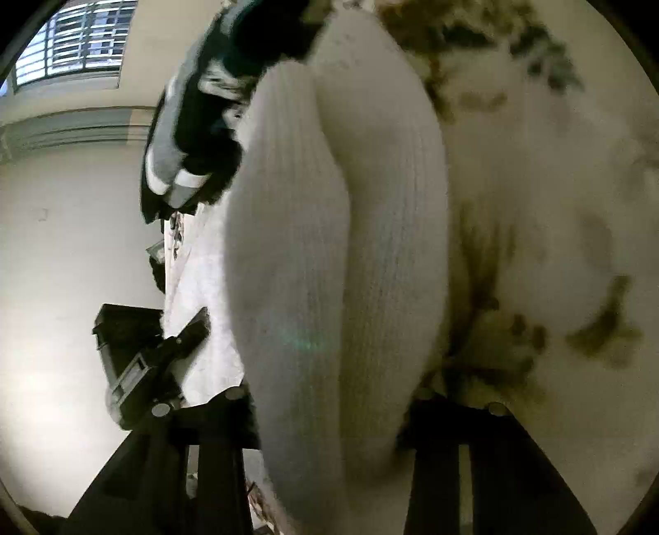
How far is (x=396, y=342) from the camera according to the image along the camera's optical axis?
0.08 metres

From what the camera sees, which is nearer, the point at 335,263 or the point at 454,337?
the point at 335,263

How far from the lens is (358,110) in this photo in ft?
0.27

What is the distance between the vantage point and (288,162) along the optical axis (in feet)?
0.23

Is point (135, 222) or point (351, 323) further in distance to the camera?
point (135, 222)

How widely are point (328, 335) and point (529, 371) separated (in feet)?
0.29

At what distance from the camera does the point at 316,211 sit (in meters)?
0.07

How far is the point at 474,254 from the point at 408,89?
0.08 metres

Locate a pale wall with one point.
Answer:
(61,255)

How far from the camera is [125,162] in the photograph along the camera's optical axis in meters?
1.43

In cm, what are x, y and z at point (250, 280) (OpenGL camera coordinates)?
(-2.3, -0.1, -7.3)

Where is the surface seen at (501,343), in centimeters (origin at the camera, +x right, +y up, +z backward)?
(7.6, -2.8, -8.9)

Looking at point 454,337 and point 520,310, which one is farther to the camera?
point 454,337

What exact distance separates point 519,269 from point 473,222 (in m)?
0.03

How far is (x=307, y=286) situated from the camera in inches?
2.77

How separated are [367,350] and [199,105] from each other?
0.736 feet

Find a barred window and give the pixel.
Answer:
(69, 45)

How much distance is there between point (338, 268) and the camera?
0.07 m

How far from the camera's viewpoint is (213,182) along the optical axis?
0.27m
